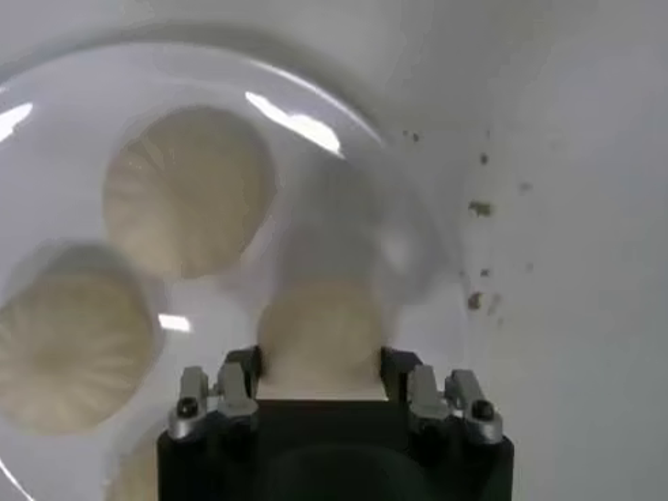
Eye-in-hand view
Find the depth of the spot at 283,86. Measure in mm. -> Depth: 251 mm.
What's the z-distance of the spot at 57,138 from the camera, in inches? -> Maybe 9.3 in.
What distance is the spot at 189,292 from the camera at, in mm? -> About 269 mm.
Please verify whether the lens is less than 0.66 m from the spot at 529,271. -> yes
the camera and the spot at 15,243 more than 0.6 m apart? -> no
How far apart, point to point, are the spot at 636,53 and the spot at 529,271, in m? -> It's about 0.167 m.
